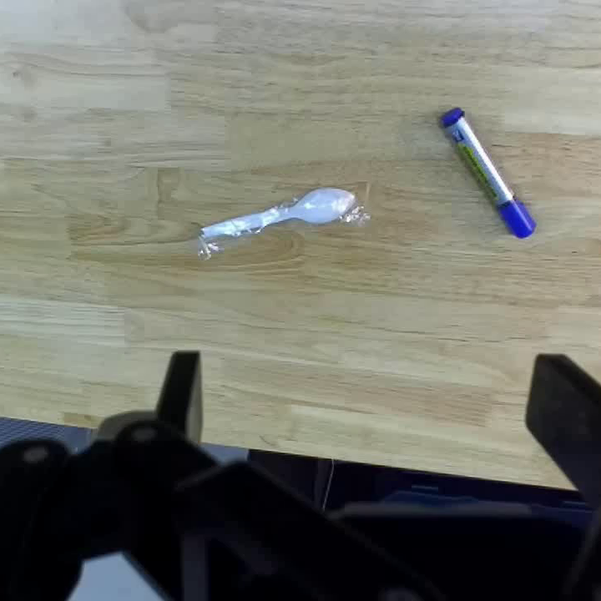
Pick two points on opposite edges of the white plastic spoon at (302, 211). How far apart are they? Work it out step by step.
Real size ≈ 12.3 cm
Edges: (230, 236), (353, 195)
Size in pixels = √((353 - 230)² + (236 - 195)²) = 130 px
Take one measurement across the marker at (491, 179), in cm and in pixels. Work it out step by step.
Real size ≈ 13.0 cm
Edges: (447, 111), (528, 236)
Size in pixels = √((528 - 447)² + (236 - 111)²) = 149 px
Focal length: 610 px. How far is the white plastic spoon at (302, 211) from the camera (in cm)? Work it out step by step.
Depth = focal length × real size / size in pixels = 610 × 12.3 / 130 = 57.7 cm
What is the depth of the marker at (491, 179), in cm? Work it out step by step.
Depth = focal length × real size / size in pixels = 610 × 13.0 / 149 = 53.2 cm
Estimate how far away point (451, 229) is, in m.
0.555
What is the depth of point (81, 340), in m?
0.682
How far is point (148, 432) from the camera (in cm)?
11.4
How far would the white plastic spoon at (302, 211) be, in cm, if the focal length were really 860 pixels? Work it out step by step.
Depth = focal length × real size / size in pixels = 860 × 12.3 / 130 = 81.4 cm
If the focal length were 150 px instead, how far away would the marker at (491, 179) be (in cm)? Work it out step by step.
Depth = focal length × real size / size in pixels = 150 × 13.0 / 149 = 13.1 cm
